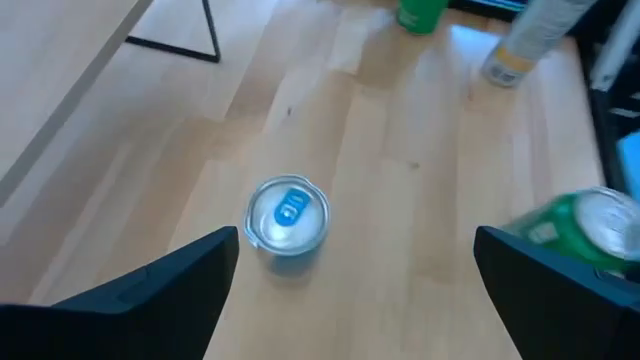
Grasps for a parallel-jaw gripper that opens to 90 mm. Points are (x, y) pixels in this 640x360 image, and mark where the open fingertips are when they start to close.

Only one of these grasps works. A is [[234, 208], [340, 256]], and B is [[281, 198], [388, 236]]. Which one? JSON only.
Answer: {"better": "A", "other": "finger_hits_object"}

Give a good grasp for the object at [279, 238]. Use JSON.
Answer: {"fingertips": [[233, 228], [340, 227]]}

